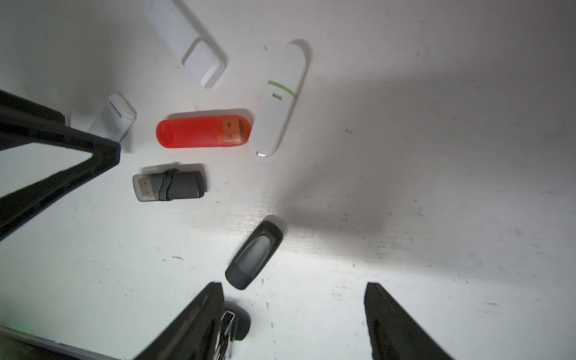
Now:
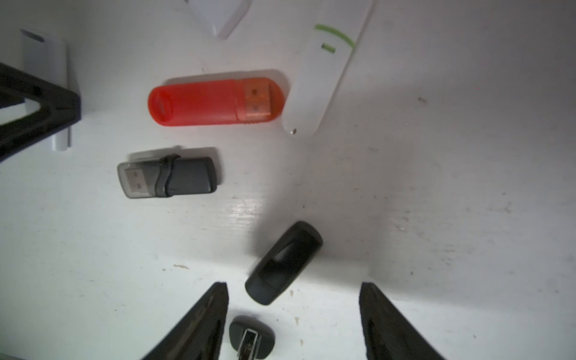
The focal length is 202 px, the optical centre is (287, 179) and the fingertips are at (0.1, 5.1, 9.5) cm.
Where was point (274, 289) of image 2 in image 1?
[248, 276]
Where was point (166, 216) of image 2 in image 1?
[167, 216]
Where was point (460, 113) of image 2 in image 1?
[376, 141]
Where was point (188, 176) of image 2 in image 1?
[183, 185]
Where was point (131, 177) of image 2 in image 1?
[142, 185]
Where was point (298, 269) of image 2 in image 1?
[266, 260]
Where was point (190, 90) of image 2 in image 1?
[184, 123]
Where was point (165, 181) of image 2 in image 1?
[166, 189]
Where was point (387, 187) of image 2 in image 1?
[329, 195]
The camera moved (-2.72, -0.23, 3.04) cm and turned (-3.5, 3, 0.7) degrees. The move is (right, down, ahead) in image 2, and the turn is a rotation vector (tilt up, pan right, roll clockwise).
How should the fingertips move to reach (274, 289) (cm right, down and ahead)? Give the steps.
In image 1: (248, 276)
Lens distortion: small
Without the rotation = (248, 276) rotated by (3.5, -3, -0.7) degrees = (239, 263)
Shift in x = 239 - 274 = -35 px
Pixels from centre = 239 - 287 = -48 px
Depth = (focal length * move right - pixels from centre * move ahead) / shift = (202 * (-2.72) - (-48) * 3.04) / (-35) = (-549.44 - (-145.92)) / (-35) = -403.52 / (-35) = 11.5 cm
Right of the camera ~ -0.7 cm
Down from the camera ~ 5.8 cm
From the fingertips = (right, down, depth) - fingertips = (-0.7, 5.8, 11.5) - (0.1, 5.1, 9.5) = (-0.8, 0.7, 2.0) cm
If I closed now, would that point be between the fingertips? maybe
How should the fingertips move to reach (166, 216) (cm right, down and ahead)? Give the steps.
In image 1: (167, 216)
Lens distortion: small
Without the rotation = (167, 216) rotated by (3.5, -3, -0.7) degrees = (154, 206)
Shift in x = 154 - 166 = -12 px
Pixels from centre = 154 - 287 = -133 px
Depth = (focal length * move right - pixels from centre * move ahead) / shift = (202 * (-2.72) - (-133) * 3.04) / (-12) = (-549.44 - (-404.32)) / (-12) = -145.12 / (-12) = 12.1 cm
Right of the camera = (x - centre x) * depth / focal length = (166 - 287) * 12.1 / 202 = -7.2 cm
Down from the camera = (y - centre y) * depth / focal length = (216 - 179) * 12.1 / 202 = 2.2 cm
From the fingertips = (right, down, depth) - fingertips = (-7.2, 2.2, 12.1) - (0.1, 5.1, 9.5) = (-7.3, -2.9, 2.6) cm
If I closed now, would that point be between the fingertips? no
